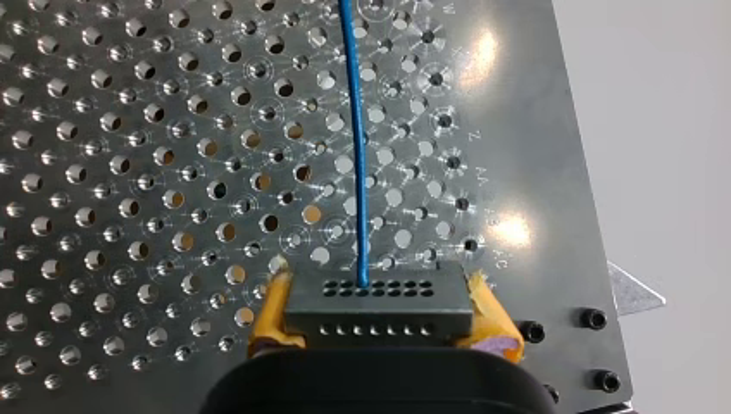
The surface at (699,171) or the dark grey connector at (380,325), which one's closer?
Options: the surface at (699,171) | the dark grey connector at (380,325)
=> the dark grey connector at (380,325)
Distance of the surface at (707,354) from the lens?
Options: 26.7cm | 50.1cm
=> 26.7cm
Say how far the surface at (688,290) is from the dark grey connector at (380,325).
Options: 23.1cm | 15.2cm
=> 23.1cm
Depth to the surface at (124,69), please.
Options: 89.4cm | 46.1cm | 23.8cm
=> 23.8cm
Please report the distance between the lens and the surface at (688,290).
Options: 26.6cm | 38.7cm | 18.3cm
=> 26.6cm
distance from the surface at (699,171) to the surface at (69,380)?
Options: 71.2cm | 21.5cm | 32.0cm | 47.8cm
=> 32.0cm
